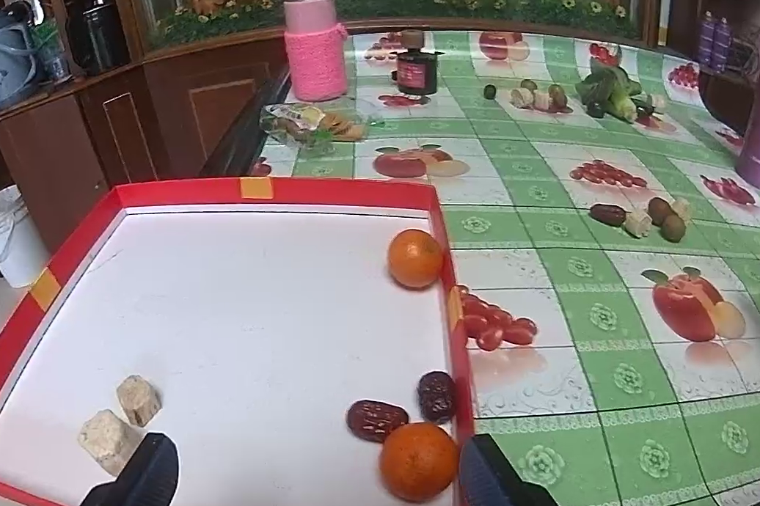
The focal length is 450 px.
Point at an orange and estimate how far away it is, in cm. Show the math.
Position in the image: (419, 456)
Opposite edges: (388, 490), (446, 433)
Size in the image = sqrt((446 - 388)**2 + (490 - 433)**2) = 81 px
Physical size ~ 3.2 cm
Distance = focal length * physical size / size in the image = 450 * 3.2 / 81 = 17.8 cm
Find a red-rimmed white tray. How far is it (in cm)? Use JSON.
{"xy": [251, 297], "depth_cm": 27.4}
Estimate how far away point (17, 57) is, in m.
1.048
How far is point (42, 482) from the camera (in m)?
0.187
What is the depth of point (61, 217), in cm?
148.7
